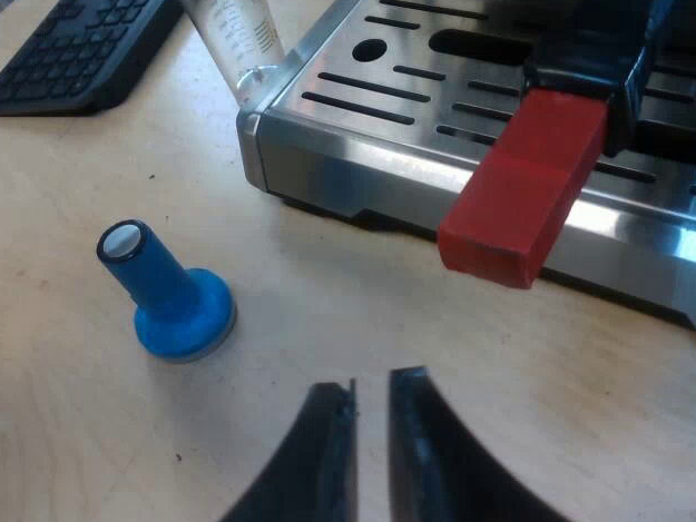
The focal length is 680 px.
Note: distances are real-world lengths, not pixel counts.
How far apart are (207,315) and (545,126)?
0.218 meters

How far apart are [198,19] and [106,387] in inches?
8.38

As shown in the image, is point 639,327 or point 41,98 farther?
point 41,98

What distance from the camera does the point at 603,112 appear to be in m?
0.157

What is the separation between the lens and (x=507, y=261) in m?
0.144

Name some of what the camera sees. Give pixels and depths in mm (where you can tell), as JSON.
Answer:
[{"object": "blue tamper", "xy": [173, 294], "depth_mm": 322}, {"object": "espresso machine", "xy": [362, 160], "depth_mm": 319}, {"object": "measuring glass", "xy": [234, 32]}, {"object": "counter", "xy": [329, 316], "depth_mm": 336}]

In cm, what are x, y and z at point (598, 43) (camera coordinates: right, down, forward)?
(6.0, -5.2, 16.4)

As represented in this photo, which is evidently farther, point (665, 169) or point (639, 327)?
point (639, 327)

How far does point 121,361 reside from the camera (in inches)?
13.85

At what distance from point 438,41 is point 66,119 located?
0.284 metres

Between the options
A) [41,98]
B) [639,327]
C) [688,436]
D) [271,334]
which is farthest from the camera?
[41,98]

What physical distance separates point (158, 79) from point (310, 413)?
44.5 cm

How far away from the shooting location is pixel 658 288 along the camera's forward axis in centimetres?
26.3

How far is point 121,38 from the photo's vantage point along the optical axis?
0.506 meters

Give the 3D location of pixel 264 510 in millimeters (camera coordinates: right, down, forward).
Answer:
(-9, 27, 75)

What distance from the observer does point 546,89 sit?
0.541 feet

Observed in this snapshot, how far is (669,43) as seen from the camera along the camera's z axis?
1.007ft

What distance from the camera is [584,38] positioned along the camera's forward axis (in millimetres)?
166
